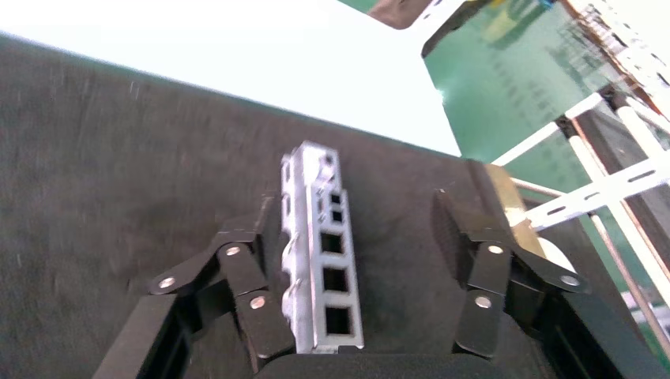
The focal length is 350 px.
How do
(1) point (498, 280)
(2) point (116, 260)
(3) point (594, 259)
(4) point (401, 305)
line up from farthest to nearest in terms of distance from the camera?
1. (3) point (594, 259)
2. (4) point (401, 305)
3. (2) point (116, 260)
4. (1) point (498, 280)

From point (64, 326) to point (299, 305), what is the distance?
0.096m

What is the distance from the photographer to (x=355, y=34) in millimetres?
613

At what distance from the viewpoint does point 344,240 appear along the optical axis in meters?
0.193

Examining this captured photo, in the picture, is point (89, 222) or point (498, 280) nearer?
point (498, 280)

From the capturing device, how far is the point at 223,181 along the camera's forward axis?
0.203 m

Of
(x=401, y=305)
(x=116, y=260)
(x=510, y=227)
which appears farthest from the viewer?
(x=510, y=227)

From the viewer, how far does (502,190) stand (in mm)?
342

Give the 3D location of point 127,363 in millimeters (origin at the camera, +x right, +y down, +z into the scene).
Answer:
(-46, 37, 75)

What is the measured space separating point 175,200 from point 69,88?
82 millimetres

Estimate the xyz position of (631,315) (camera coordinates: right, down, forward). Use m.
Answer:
(1.058, 0.436, 1.219)

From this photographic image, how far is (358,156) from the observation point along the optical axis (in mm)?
272

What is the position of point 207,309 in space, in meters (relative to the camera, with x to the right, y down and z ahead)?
(-0.041, 0.037, 0.109)

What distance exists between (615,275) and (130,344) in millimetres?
1647

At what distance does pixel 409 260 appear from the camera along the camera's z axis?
248 mm

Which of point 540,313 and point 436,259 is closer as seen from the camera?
point 540,313

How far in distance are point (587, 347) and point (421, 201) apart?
0.667ft

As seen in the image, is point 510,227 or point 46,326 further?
point 510,227

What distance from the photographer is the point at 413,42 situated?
712 millimetres

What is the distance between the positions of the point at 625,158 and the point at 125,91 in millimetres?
946

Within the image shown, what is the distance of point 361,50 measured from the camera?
0.601 meters

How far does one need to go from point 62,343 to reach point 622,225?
92.4cm

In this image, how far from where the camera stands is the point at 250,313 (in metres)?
0.088
